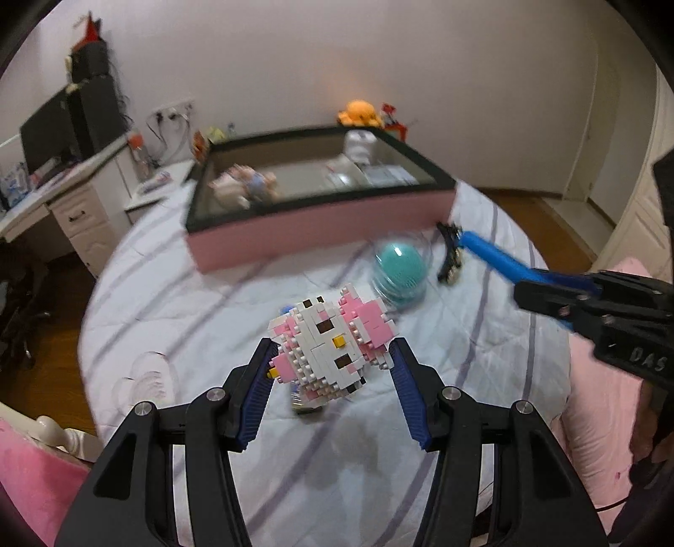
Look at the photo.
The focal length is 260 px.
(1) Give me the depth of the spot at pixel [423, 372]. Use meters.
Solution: Its depth is about 0.09 m.
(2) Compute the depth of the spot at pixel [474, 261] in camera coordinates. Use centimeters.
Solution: Its depth is about 24 cm.
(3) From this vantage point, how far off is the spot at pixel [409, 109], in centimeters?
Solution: The spot at pixel [409, 109] sits about 126 cm away.
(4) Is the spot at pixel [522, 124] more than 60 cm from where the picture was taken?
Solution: Yes
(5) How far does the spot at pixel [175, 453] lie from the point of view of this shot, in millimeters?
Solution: Around 120 mm.
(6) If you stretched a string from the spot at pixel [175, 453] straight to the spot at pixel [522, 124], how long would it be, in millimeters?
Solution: 2460 mm
